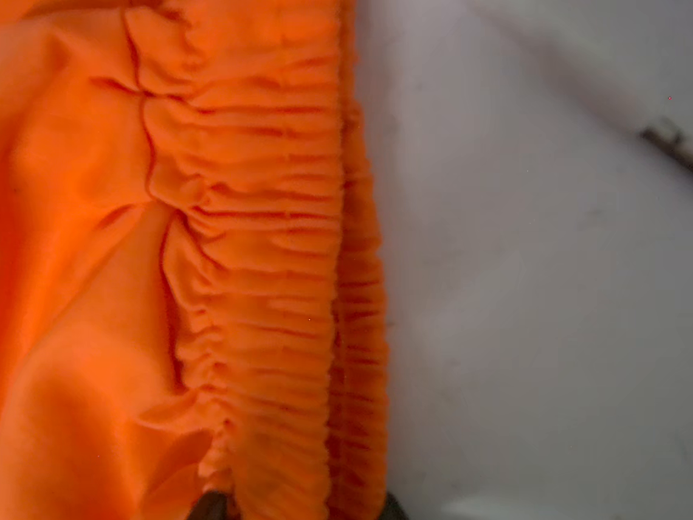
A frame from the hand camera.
Input: What's the camera's distance to the point at (631, 232)?
[A] 71 mm
[B] 42 mm
Output: A
Input: How far off is the point at (158, 270) from whoever took this picture?
[A] 89 mm
[B] 146 mm
[C] 54 mm
Output: A
Input: what depth is the point at (620, 305) at
[A] 104 mm
[B] 74 mm
[C] 148 mm
[D] 210 mm
Output: B
Input: What depth would a depth sensor at the camera report for the point at (479, 88)?
[A] 74 mm
[B] 123 mm
Output: A
Input: Give me the range from the camera to the point at (549, 448).
[A] 82 mm
[B] 197 mm
[C] 53 mm
[D] 128 mm
Output: A
Input: depth from camera for the point at (85, 124)
[A] 50 mm
[B] 92 mm
Output: B
Input: How far from the point at (620, 305) is the point at (85, 124)?
[A] 115 mm
[B] 233 mm
[C] 476 mm
Output: A
Input: Camera-to-point at (389, 114) range?
[A] 79 mm
[B] 118 mm
Output: A
